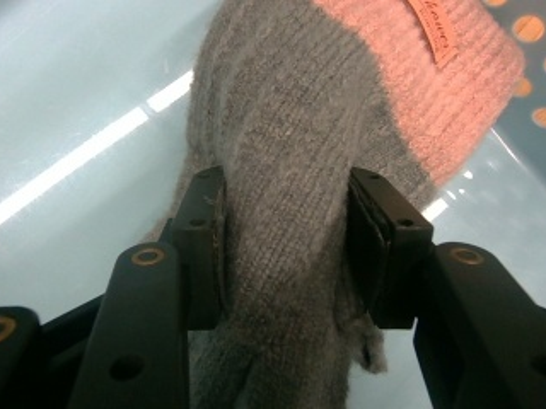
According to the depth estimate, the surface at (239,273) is 3.3 inches from the camera.
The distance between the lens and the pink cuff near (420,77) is 4.5 inches.
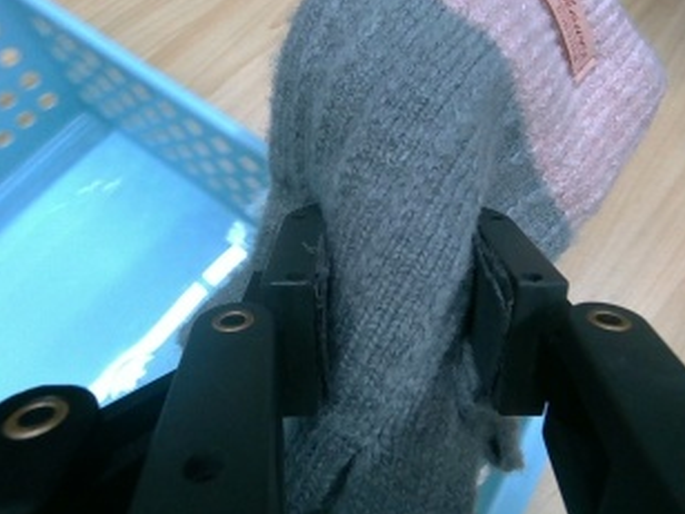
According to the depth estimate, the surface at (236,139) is 7.4 inches from the camera.
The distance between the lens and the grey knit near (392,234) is 3.5 inches.
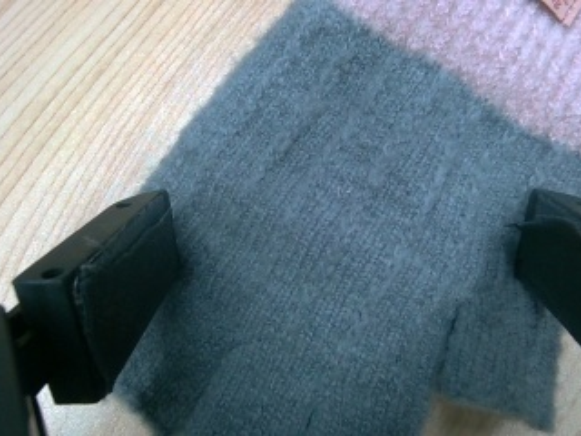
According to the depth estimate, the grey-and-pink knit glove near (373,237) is 3.7 inches from the camera.
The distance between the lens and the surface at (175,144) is 4.7 inches.
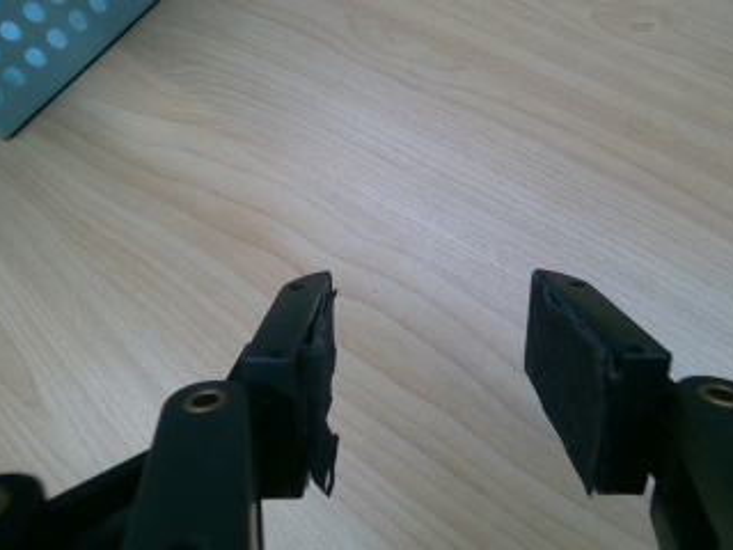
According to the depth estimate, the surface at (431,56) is 9.7 inches from the camera.
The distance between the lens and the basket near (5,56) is 10.0 inches.
